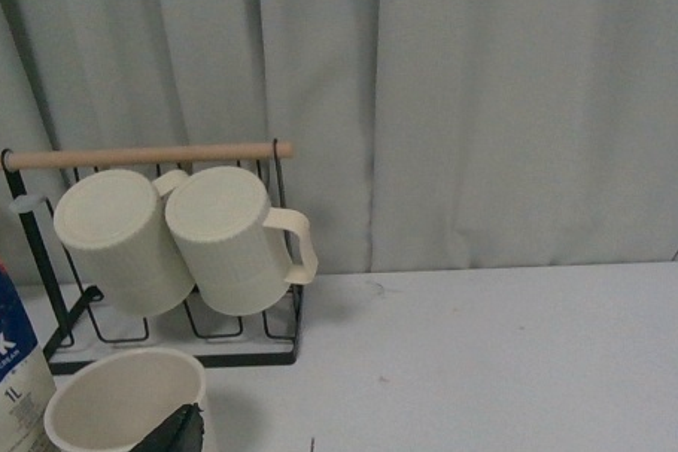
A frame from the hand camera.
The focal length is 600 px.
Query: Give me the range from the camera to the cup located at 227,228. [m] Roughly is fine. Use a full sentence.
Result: The cup located at 227,228 is at a depth of 0.42 m.
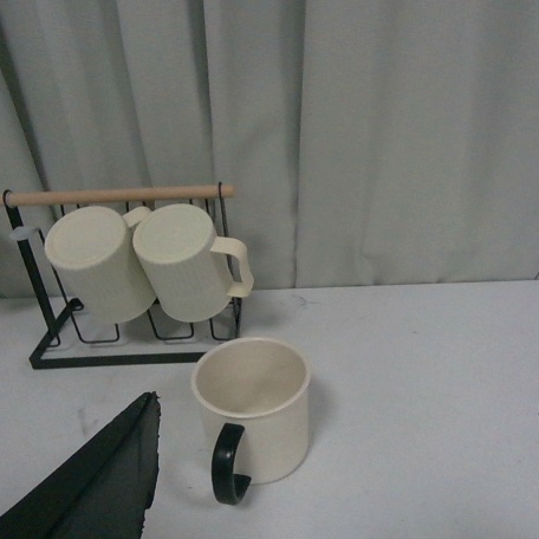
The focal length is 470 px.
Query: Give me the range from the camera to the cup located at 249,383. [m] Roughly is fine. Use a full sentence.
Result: The cup located at 249,383 is at a depth of 0.43 m.
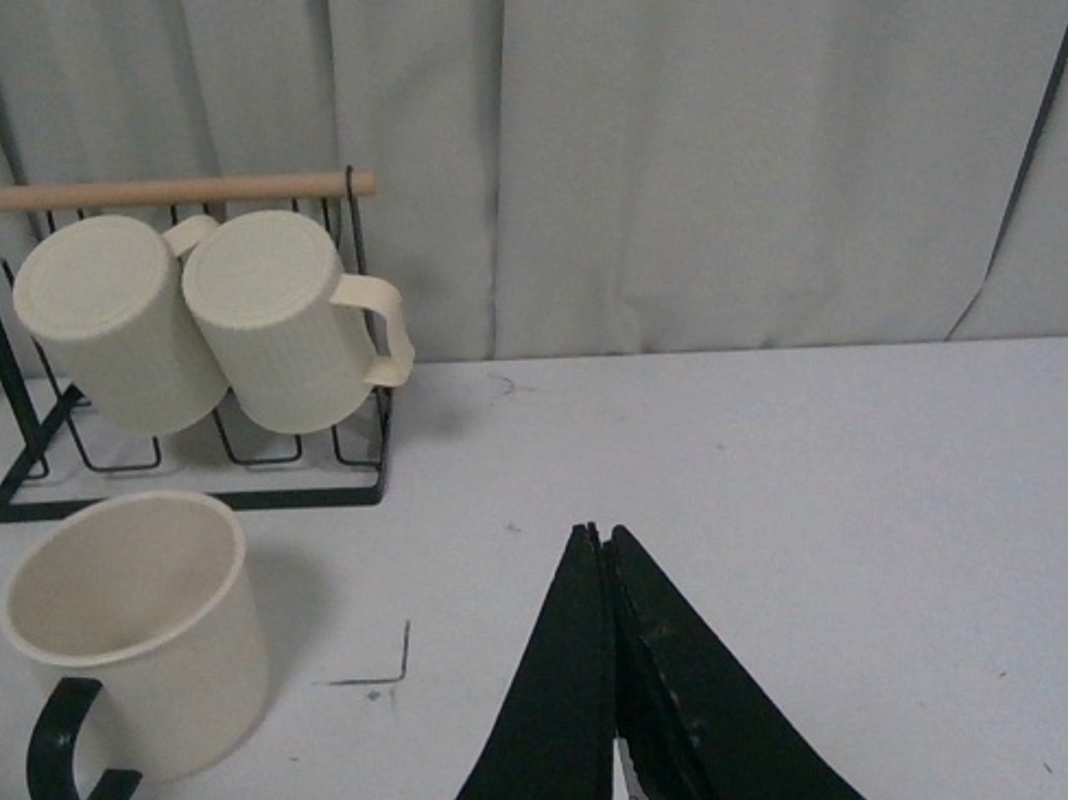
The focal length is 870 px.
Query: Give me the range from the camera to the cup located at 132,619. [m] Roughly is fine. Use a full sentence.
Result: The cup located at 132,619 is at a depth of 0.40 m.
